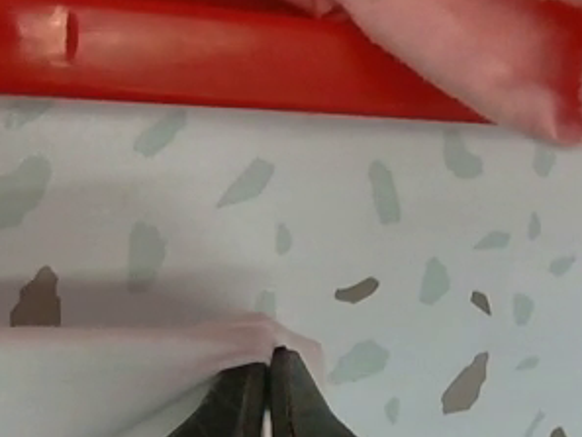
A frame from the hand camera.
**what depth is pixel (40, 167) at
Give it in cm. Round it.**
Depth: 18 cm.

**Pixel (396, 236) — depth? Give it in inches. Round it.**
Close to 9 in.

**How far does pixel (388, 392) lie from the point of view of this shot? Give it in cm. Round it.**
23 cm from the camera.

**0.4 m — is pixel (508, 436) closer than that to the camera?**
yep

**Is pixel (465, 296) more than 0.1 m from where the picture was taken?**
yep

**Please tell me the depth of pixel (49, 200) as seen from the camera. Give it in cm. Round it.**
Somewhere near 18 cm.

